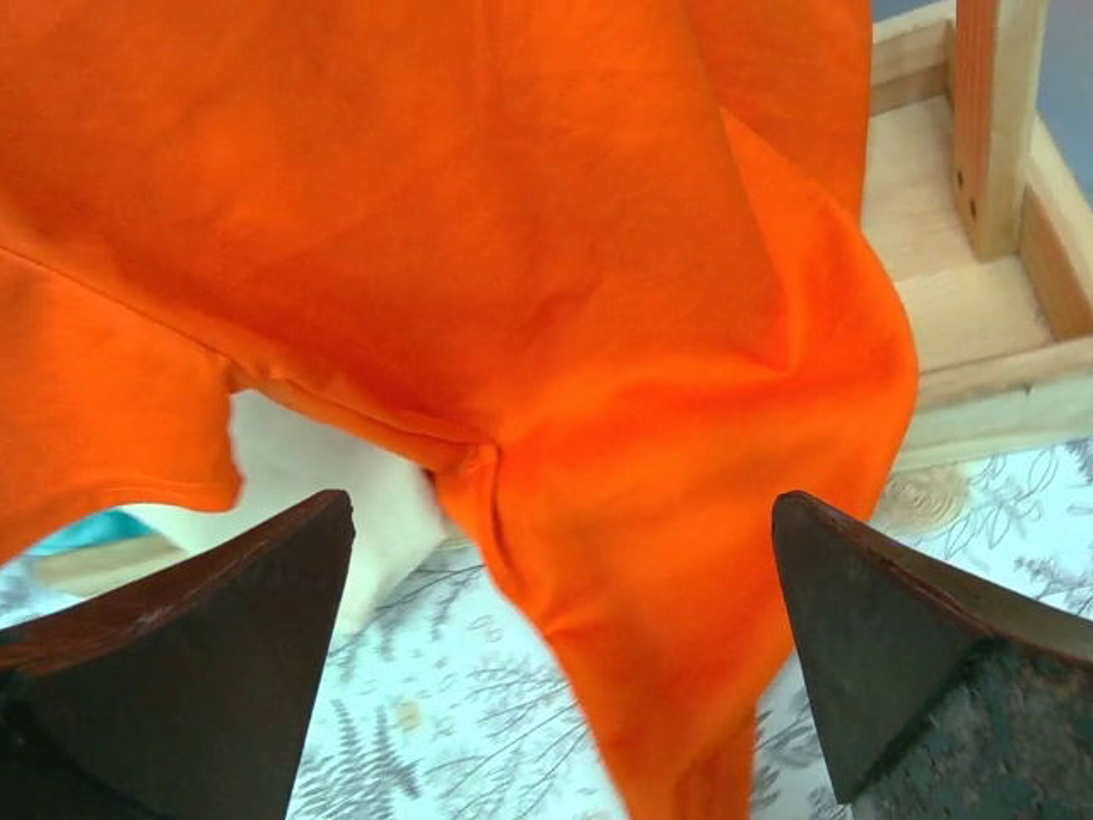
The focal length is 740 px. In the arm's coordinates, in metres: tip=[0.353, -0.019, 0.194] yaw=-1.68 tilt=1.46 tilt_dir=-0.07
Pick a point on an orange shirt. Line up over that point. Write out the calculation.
Orange shirt: pixel (470, 221)
Going straight down, the gripper lands at: (742, 692)
Error right in the picture ≈ -0.048 m
Error up in the picture ≈ 0.134 m
Picture right, in the arm's axes = (cos(yaw), sin(yaw)) = (cos(-1.68), sin(-1.68)) = (-0.109, -0.994)
Picture up, in the arm's axes = (-sin(yaw), cos(yaw)) = (0.994, -0.109)
Move = error right × picture right + error up × picture up = -0.048 × (-0.109, -0.994) + 0.134 × (0.994, -0.109) = (0.138, 0.033) m
New position = tip + move = (0.353, -0.019) + (0.138, 0.033) = (0.491, 0.014) m
Length of the move = √(0.138² + 0.033²) = 0.142 m
Lined up before the move (within 0.02 m)? 0.142 ≥ 0.02, so no
